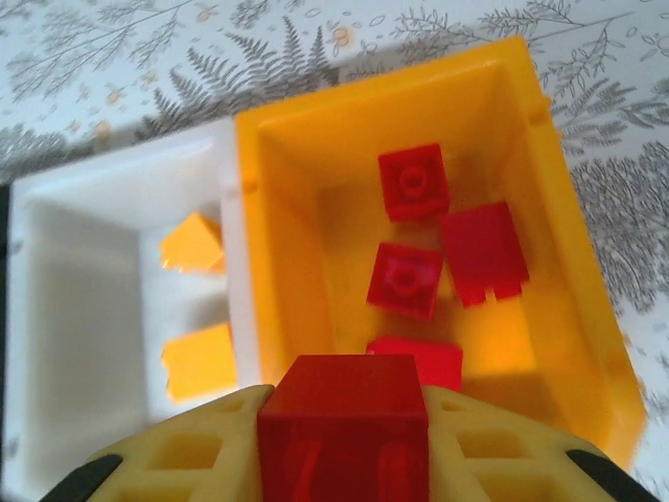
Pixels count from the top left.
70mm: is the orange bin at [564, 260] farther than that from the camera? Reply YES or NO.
YES
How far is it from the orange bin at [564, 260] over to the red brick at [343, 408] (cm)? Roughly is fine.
roughly 10cm
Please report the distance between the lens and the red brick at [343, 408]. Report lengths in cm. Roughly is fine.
The red brick at [343, 408] sits about 7cm away.
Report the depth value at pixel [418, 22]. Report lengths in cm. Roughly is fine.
25cm or so.
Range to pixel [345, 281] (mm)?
Looks like 226mm.
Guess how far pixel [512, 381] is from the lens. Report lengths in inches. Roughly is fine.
It's roughly 8in from the lens.
